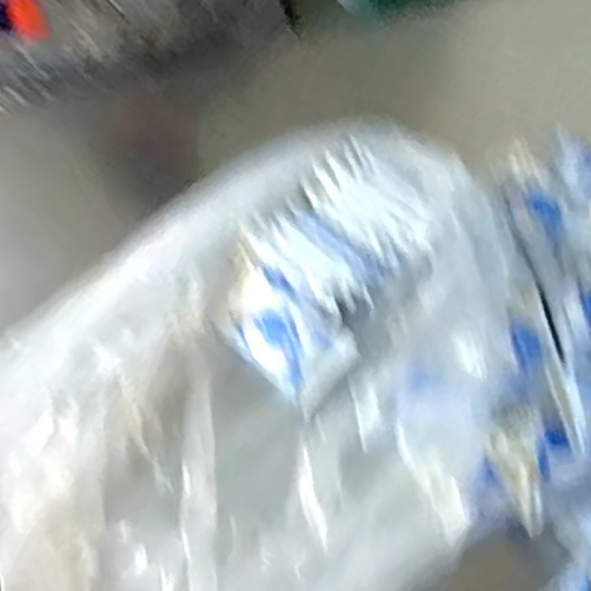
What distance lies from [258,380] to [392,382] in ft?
0.432

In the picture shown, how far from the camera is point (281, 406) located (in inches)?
27.39

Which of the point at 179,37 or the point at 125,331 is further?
the point at 179,37

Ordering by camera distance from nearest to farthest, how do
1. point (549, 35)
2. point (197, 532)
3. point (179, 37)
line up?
point (197, 532) < point (179, 37) < point (549, 35)

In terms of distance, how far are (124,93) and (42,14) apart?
19.6 centimetres

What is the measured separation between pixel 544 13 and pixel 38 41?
3.096 feet

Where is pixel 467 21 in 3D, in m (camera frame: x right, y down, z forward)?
(0.353, -0.552, 1.471)

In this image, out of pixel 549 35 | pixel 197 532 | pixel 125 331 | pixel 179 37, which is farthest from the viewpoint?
pixel 549 35

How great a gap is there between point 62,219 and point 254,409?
0.833m

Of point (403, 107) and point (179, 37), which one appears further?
point (403, 107)

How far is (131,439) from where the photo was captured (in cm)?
69.6

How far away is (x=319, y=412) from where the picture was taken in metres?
0.694

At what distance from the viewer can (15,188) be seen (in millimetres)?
1312

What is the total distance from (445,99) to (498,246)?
2.970 ft

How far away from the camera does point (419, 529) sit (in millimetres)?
604

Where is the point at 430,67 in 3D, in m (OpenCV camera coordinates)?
(0.287, -0.475, 1.523)

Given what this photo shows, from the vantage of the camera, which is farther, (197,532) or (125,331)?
(125,331)

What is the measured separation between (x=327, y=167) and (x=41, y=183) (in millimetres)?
771

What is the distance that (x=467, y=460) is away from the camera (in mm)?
649

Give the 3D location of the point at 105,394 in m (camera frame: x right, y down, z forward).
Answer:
(-0.181, 0.097, 0.694)

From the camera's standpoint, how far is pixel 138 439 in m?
0.698

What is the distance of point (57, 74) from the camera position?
1.218 metres

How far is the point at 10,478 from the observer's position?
642 mm
